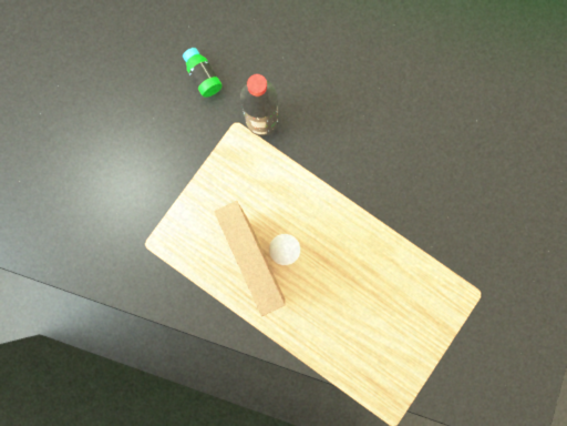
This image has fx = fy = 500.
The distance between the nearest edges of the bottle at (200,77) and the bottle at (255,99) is 6.8 cm.
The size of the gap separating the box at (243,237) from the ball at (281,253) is 0.9 cm.
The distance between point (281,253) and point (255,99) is 27.0 cm.
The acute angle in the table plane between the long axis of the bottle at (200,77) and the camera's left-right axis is 59°.
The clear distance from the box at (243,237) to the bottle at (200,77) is 24.5 cm.
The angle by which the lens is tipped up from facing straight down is 7°.
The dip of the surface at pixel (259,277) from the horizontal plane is 0°.
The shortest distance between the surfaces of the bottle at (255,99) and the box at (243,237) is 15.9 cm.
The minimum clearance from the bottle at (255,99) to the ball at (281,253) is 19.5 cm.
